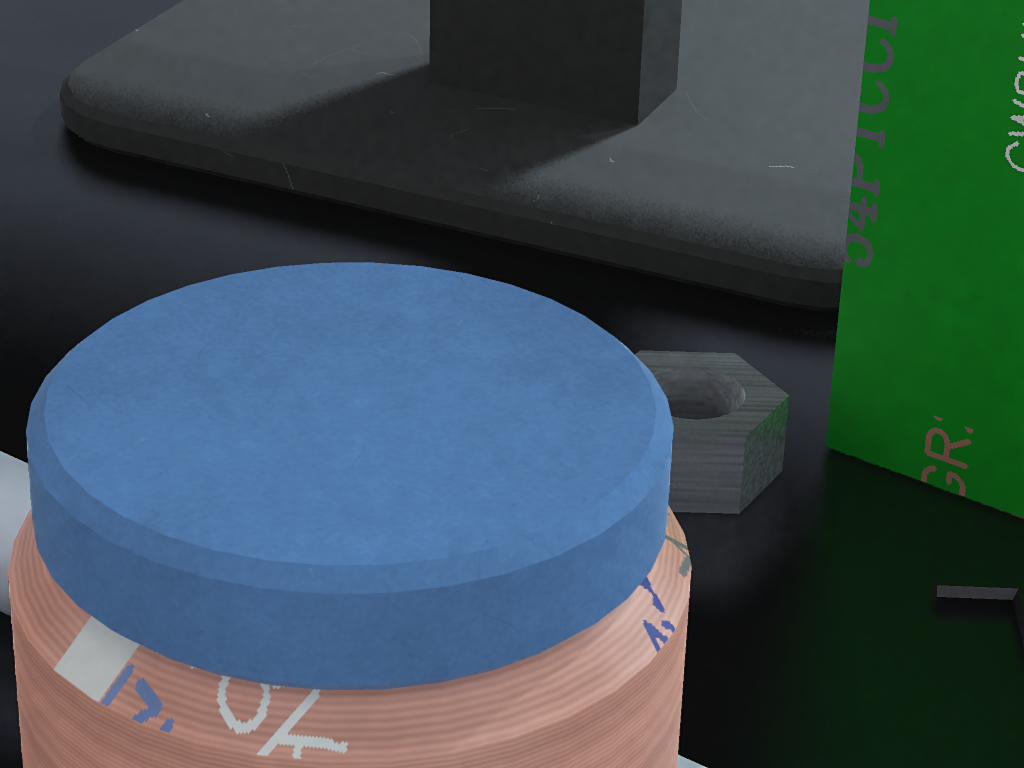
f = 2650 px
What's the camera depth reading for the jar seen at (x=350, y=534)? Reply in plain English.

The camera sees the jar seen at (x=350, y=534) at a depth of 10.4 in.

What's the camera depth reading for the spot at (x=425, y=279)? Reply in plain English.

As far as I can tell, the spot at (x=425, y=279) is 12.4 in from the camera.

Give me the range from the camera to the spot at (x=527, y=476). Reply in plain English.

Measured from the camera, the spot at (x=527, y=476) is 10.9 in away.

